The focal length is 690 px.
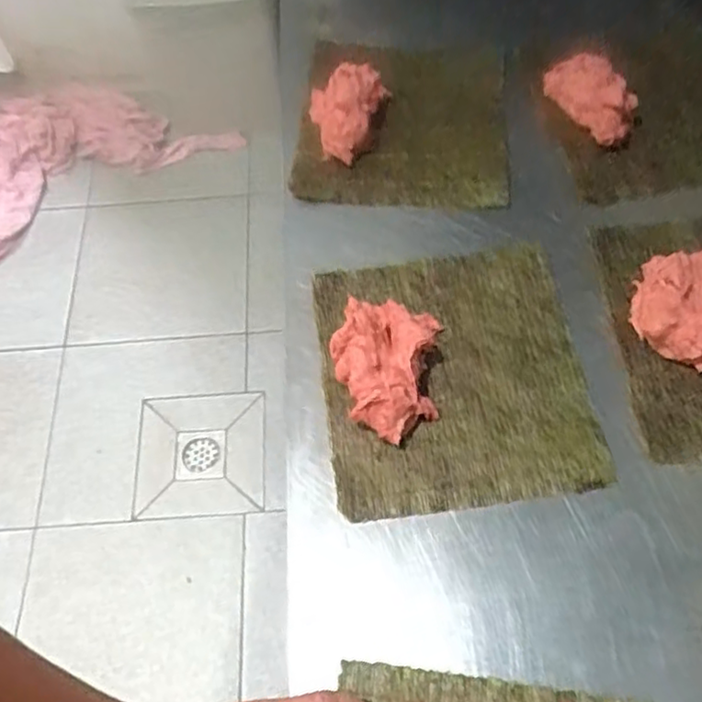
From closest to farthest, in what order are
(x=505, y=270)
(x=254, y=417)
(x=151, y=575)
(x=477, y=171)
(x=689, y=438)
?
(x=689, y=438) → (x=505, y=270) → (x=477, y=171) → (x=151, y=575) → (x=254, y=417)

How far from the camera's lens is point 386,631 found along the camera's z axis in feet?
1.377

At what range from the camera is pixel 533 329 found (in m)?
0.513

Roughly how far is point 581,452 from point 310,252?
273 mm

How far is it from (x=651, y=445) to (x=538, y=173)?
0.823 ft

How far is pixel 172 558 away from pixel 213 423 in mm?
273

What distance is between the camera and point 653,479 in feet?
1.490

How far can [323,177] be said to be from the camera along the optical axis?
1.943 ft

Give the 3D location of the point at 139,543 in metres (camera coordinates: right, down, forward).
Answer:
(-0.399, 0.363, 1.297)

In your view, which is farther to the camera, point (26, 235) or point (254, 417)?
point (26, 235)

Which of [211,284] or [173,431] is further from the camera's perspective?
[211,284]

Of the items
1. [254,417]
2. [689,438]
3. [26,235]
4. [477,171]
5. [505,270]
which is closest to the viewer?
[689,438]

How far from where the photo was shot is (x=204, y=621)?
3.952 feet

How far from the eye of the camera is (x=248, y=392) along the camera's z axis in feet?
4.651

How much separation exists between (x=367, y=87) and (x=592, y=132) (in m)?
0.205

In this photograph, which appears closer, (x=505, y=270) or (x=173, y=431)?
(x=505, y=270)

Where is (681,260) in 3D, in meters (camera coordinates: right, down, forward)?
(0.244, -0.067, 0.508)

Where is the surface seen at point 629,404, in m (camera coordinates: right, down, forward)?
(0.194, 0.037, 0.480)

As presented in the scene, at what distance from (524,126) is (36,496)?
1.174 metres

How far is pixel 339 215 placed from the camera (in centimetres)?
58.7

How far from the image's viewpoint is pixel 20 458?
1.394 metres

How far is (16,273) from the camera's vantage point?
5.153ft

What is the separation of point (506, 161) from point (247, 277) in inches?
41.85
